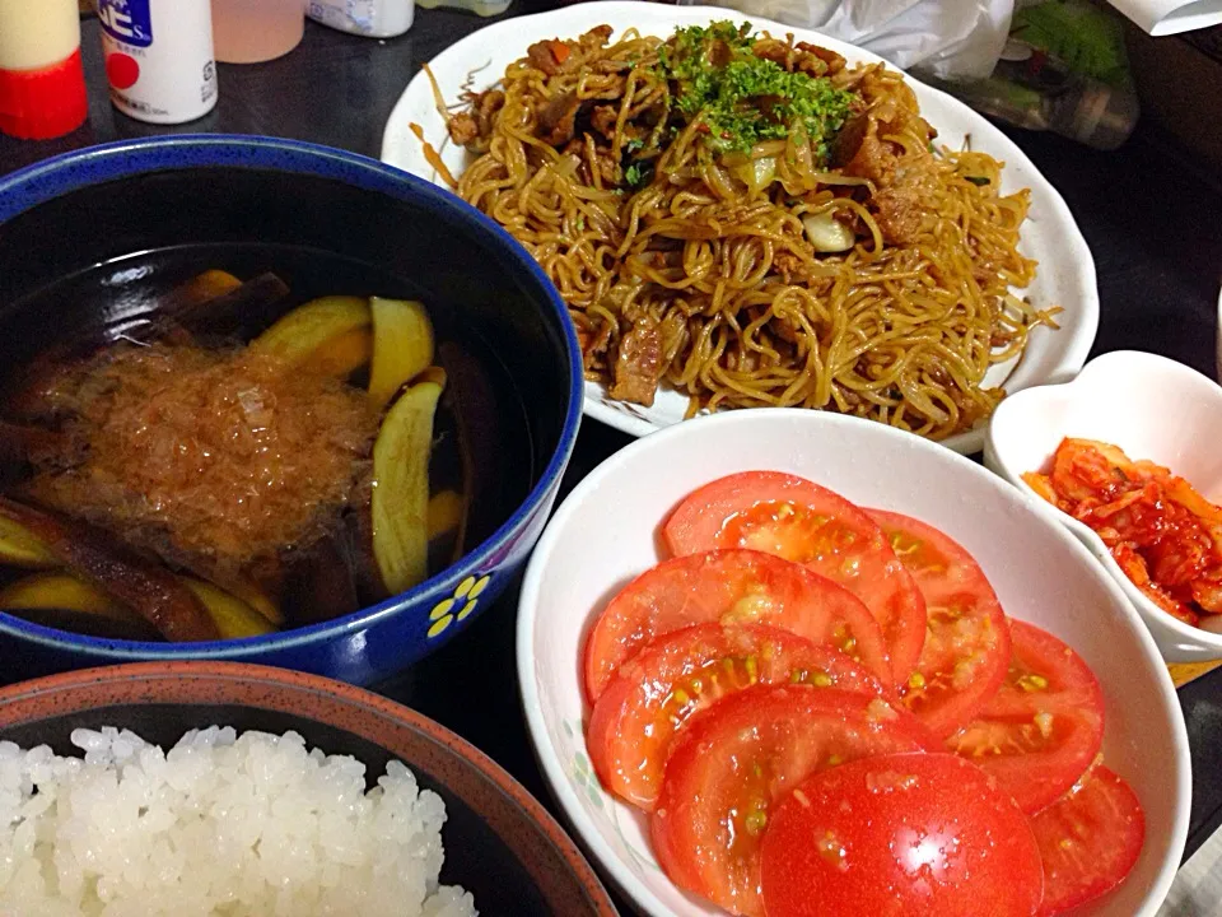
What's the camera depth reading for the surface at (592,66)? ~50.5 cm
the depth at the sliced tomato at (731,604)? ~35.7 cm
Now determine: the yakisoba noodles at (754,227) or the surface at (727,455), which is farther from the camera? the yakisoba noodles at (754,227)
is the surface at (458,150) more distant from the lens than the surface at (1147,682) yes
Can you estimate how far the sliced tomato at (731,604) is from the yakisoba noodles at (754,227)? ~14.4 cm
